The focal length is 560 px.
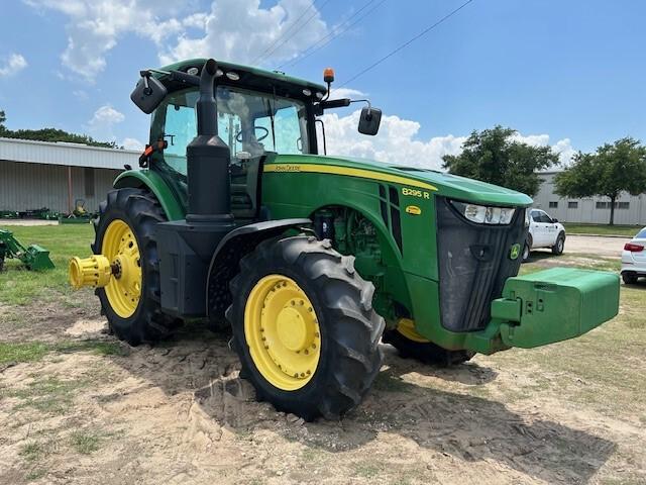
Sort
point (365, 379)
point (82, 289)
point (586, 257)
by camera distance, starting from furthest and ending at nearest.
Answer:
point (586, 257), point (82, 289), point (365, 379)

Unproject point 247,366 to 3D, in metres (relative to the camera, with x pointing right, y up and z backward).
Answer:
(-0.54, -0.89, -4.00)

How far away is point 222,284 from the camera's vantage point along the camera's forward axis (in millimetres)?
4484

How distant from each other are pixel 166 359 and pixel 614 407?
12.3 ft

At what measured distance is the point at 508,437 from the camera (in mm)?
3658

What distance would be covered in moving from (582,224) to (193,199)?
47.0m

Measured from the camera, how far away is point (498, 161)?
40562 millimetres

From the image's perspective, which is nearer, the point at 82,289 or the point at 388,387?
the point at 388,387

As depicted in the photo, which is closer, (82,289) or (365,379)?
(365,379)

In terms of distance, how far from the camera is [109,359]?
5047 mm

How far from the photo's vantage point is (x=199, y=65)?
4805 mm

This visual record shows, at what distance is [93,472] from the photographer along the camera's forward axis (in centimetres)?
305

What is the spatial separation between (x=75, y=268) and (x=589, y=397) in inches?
188

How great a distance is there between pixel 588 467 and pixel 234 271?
2.80m

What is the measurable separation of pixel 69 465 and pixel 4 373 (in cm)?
188

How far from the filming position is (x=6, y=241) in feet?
31.2

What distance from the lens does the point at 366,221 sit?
13.9 ft

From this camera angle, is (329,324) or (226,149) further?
(226,149)

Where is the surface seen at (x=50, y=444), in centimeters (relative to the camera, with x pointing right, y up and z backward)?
(-163, -121, -335)

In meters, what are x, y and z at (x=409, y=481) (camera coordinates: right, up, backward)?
(0.47, -1.29, -3.01)

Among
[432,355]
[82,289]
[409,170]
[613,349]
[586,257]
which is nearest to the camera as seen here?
[409,170]

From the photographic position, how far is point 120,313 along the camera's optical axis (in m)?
5.66

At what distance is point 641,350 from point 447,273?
3659mm
